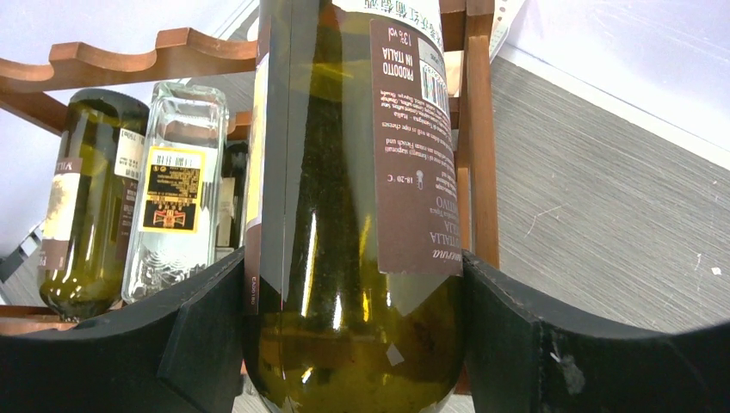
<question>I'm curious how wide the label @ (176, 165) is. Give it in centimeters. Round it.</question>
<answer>Roughly 4 cm.</answer>
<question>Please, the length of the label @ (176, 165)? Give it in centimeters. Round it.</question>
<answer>Roughly 7 cm.</answer>
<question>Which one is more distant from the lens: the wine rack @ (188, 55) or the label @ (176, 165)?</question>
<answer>The label.</answer>
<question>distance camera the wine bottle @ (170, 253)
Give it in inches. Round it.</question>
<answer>Roughly 12 in.</answer>
